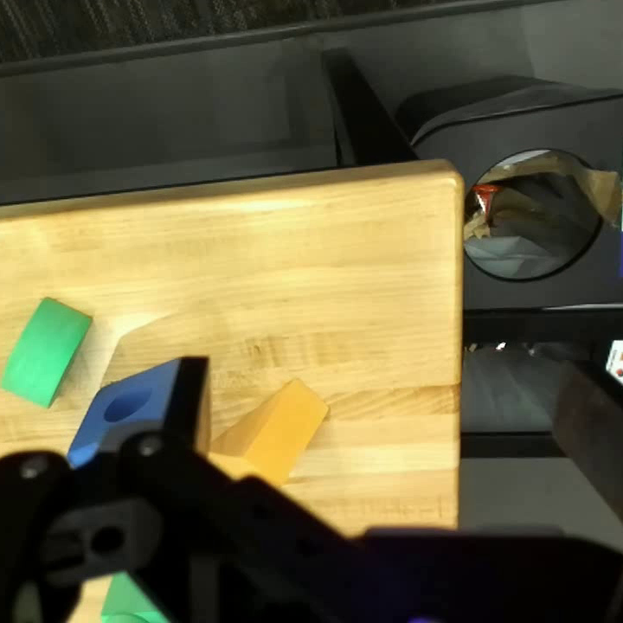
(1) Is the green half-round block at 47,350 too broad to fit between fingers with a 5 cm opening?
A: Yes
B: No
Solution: B
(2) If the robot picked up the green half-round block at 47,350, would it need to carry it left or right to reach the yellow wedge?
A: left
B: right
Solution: B
